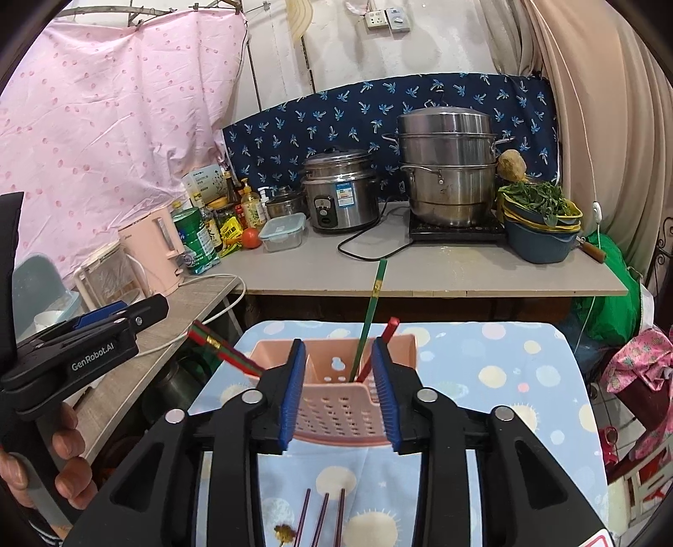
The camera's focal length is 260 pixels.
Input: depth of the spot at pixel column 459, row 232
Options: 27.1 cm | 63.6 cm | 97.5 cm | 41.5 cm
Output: 63.6 cm
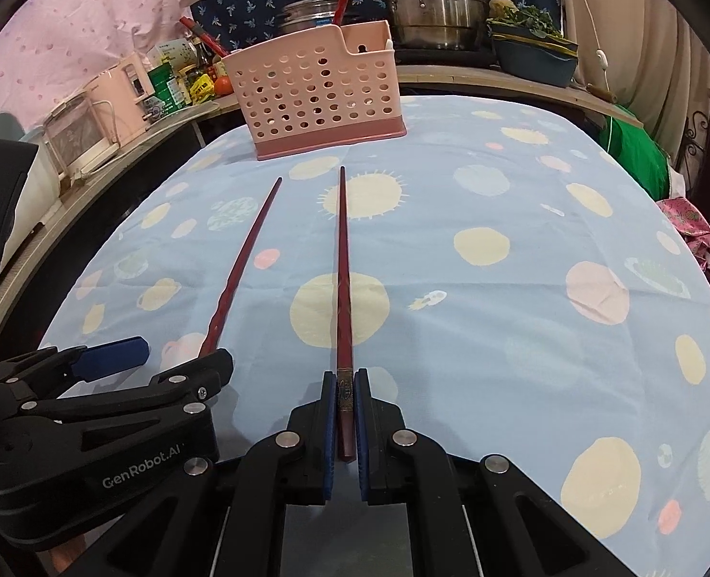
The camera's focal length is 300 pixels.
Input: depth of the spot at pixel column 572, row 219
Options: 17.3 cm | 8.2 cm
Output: 17.3 cm
